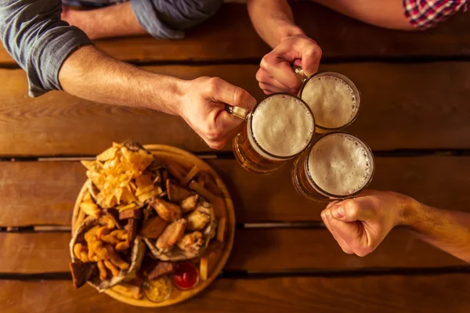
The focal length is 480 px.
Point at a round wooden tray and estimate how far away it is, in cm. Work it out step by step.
Pixel: (219, 212)
Edge pixels: (171, 304), (193, 154)
Apparent span = sqrt((193 - 171)^2 + (304 - 154)^2) = 152 px
Actual span ≈ 28.0 cm
Depth = focal length * actual span / apparent span = 480 * 28.0 / 152 = 88.4 cm
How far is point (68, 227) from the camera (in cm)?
88.8
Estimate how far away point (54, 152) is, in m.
0.919
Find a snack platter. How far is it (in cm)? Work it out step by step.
Pixel: (150, 225)
Edge pixels: (73, 278), (218, 177)
Apparent span = sqrt((218 - 73)^2 + (278 - 177)^2) = 177 px
Actual span ≈ 30.5 cm
Depth = focal length * actual span / apparent span = 480 * 30.5 / 177 = 82.7 cm
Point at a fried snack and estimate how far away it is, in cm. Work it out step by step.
Pixel: (165, 209)
Edge pixels: (150, 201), (180, 217)
Apparent span = sqrt((180 - 150)^2 + (217 - 201)^2) = 34 px
Actual span ≈ 5.8 cm
Depth = focal length * actual span / apparent span = 480 * 5.8 / 34 = 81.9 cm
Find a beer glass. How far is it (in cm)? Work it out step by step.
Pixel: (272, 132)
Edge pixels: (237, 160), (306, 105)
Apparent span = sqrt((306 - 237)^2 + (160 - 105)^2) = 88 px
Actual span ≈ 13.1 cm
Depth = focal length * actual span / apparent span = 480 * 13.1 / 88 = 71.5 cm
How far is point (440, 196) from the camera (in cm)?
91.4
